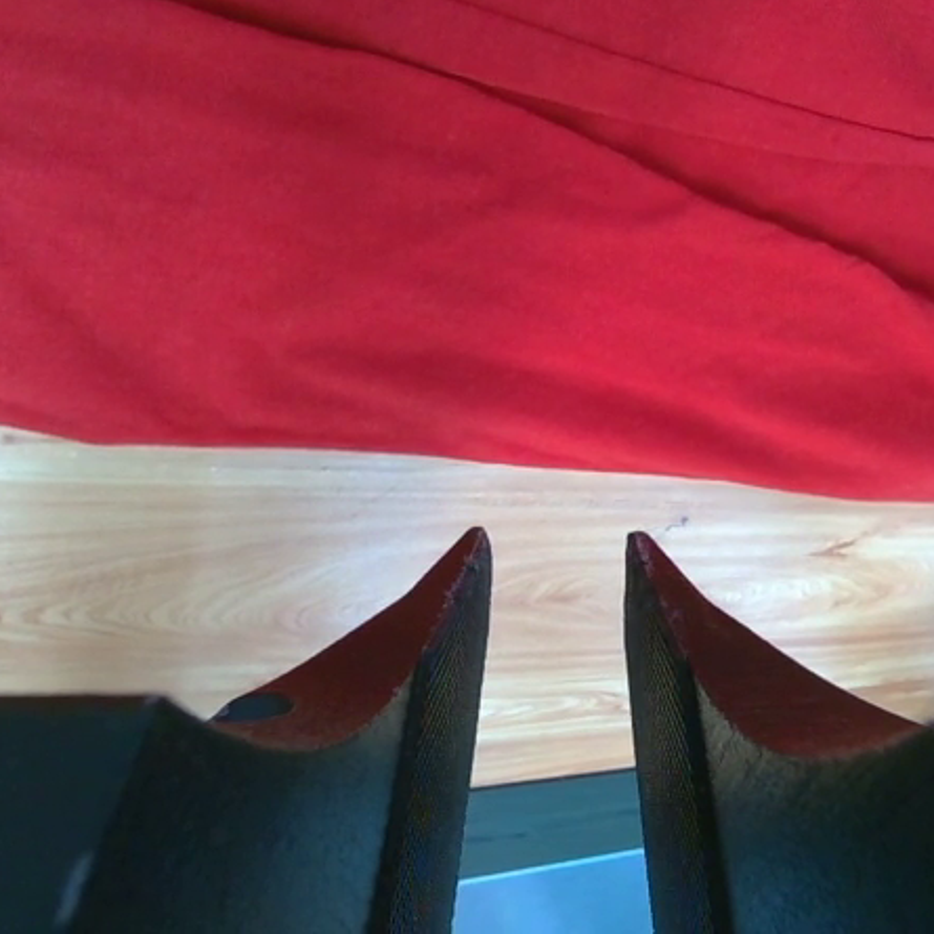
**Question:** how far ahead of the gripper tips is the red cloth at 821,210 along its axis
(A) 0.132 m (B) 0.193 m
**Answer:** (A) 0.132 m

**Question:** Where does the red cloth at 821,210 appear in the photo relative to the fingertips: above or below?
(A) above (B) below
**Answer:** (A) above

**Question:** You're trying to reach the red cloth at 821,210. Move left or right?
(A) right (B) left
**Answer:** (A) right

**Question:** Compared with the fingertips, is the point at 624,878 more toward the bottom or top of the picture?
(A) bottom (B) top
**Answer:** (A) bottom

